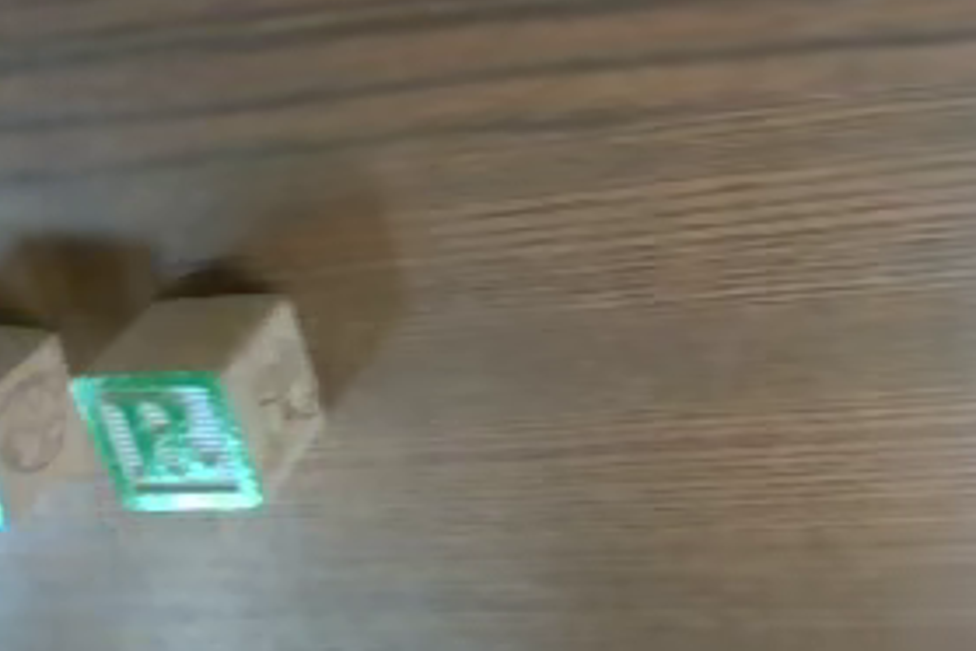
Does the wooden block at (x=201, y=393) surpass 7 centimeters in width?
no
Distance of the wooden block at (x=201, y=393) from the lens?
Maybe 20.5 centimeters.
